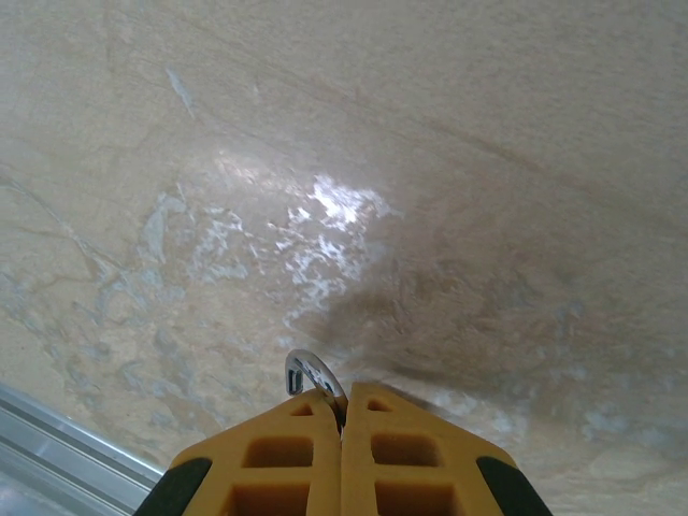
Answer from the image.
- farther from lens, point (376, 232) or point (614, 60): point (376, 232)
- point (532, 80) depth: 6.7 centimetres
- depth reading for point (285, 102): 8.2 centimetres
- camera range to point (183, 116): 9.1 centimetres
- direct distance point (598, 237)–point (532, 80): 3.0 centimetres
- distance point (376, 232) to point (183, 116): 4.9 centimetres
